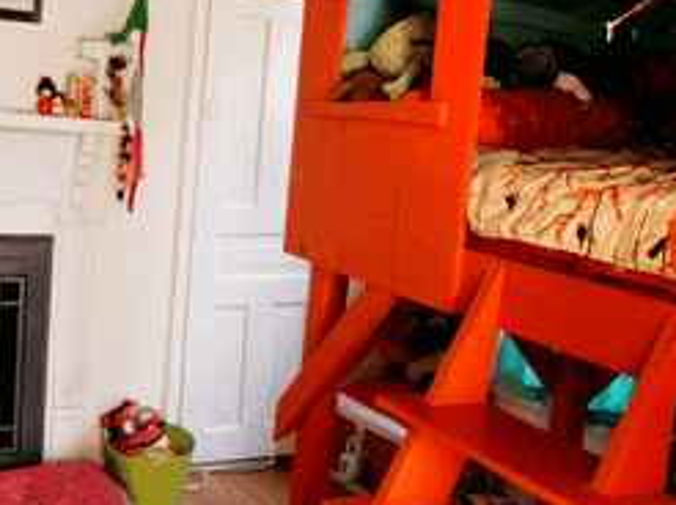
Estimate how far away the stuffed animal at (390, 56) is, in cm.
252.1
